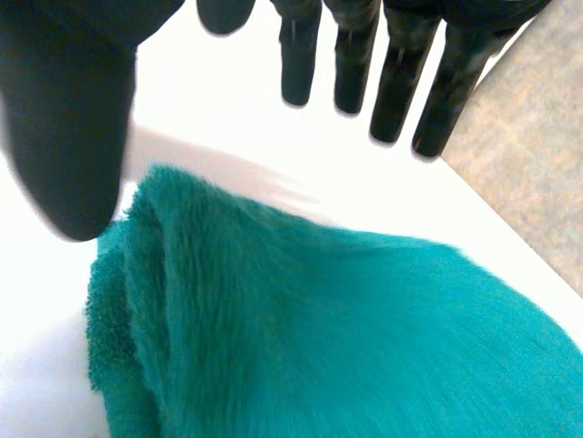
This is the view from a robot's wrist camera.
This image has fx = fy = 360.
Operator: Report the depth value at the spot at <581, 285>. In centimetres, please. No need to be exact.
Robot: 56 cm
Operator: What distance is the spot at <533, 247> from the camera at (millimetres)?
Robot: 632 mm
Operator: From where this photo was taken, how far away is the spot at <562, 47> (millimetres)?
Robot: 665 mm
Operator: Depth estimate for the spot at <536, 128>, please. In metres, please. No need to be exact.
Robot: 0.67 m
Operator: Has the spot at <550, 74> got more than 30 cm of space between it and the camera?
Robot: yes
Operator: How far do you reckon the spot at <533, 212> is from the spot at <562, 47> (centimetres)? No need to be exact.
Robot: 31 cm
